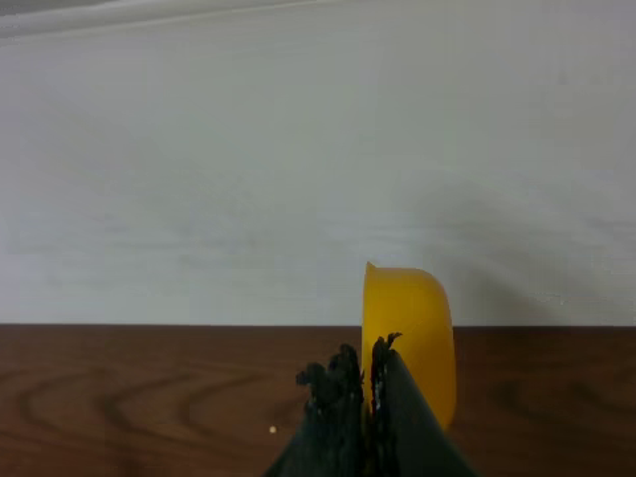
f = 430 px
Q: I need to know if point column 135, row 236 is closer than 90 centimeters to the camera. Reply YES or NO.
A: YES
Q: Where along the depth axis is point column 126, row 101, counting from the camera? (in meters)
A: 0.351 meters.
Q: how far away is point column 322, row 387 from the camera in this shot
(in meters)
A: 0.083 meters or so.
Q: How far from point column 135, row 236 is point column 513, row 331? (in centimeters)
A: That's roughly 42.1 centimeters.
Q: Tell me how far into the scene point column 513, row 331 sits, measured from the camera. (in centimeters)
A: Close to 46.9 centimeters.
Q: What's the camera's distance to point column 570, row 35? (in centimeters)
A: Maybe 27.0 centimeters.
